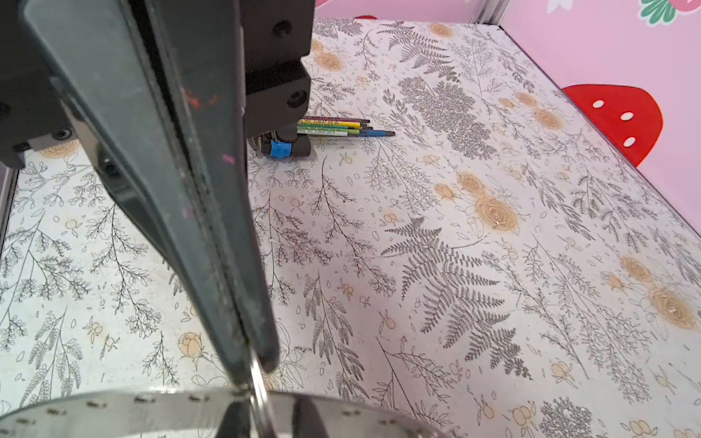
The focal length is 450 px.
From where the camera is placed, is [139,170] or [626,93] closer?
[139,170]

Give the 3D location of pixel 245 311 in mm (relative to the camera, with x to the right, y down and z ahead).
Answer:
(-19, 15, 80)

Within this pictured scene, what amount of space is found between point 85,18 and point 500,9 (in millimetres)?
876

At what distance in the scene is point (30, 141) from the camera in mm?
120

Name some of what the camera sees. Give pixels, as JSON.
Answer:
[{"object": "small silver split ring", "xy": [261, 411]}]

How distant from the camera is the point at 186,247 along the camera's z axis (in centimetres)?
7.8

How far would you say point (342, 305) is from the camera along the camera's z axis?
1.268ft

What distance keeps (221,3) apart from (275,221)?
0.335m

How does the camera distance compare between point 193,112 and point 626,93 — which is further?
point 626,93

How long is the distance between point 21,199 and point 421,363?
0.357 metres

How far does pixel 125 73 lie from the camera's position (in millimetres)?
79

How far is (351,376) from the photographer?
353 millimetres

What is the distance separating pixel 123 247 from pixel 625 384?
0.427 metres

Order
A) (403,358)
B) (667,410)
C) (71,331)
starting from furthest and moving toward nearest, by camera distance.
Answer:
(667,410) > (403,358) > (71,331)

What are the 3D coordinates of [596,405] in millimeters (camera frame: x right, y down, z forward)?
(184, 133, 406)

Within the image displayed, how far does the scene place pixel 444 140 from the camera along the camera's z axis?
56.3 centimetres

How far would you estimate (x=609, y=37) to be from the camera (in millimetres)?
680

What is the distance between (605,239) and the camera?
53.6 centimetres
